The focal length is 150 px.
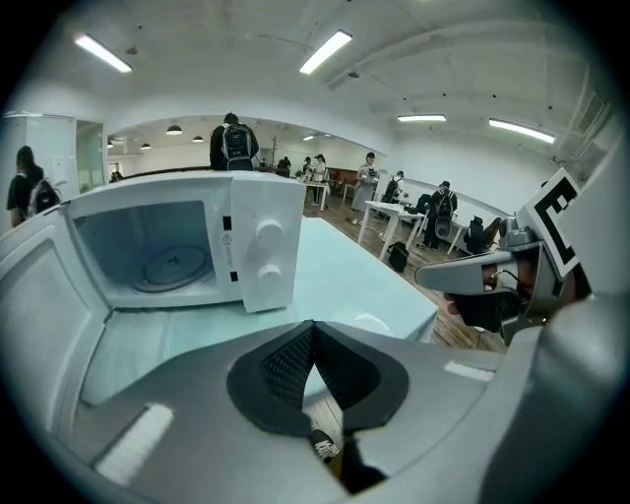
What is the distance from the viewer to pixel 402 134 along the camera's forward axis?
12.600 ft

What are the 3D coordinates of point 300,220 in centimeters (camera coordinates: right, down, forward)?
(-1.9, -4.0, 21.3)

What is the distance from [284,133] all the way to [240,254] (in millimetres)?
6119

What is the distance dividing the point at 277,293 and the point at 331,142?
6539 mm

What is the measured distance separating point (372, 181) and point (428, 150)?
111.03 inches

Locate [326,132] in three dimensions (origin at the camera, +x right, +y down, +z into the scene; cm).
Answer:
(34.4, -312.0, 339.6)

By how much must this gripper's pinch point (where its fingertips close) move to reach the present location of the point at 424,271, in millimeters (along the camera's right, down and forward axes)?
(105, -30, 20)

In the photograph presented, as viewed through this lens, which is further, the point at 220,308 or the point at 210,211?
the point at 220,308

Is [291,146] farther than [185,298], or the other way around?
[291,146]

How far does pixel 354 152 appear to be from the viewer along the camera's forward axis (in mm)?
4949

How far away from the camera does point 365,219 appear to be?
7.210ft

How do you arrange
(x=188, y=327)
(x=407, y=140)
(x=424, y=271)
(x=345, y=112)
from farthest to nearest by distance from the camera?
(x=407, y=140), (x=345, y=112), (x=188, y=327), (x=424, y=271)

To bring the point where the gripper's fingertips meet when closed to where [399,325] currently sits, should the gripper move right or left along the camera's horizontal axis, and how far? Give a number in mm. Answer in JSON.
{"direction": "right", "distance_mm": 198}

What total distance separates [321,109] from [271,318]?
461.4 cm

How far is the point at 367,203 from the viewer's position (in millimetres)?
2088

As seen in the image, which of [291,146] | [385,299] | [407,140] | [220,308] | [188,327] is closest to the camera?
[188,327]

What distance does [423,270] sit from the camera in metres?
0.131

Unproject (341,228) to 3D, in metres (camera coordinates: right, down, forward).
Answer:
(0.572, -0.402, 3.041)

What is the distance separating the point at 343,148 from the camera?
519.3 centimetres

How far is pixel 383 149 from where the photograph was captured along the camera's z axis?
4281 mm

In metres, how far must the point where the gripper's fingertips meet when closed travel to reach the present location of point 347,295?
0.293

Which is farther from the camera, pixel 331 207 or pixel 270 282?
pixel 331 207

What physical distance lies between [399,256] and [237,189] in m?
2.237

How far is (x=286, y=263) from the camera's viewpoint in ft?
0.788

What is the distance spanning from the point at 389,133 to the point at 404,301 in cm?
599.4

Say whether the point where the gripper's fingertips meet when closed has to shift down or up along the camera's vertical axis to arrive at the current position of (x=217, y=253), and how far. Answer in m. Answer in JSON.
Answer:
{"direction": "up", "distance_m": 0.044}

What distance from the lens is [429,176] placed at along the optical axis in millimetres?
3571
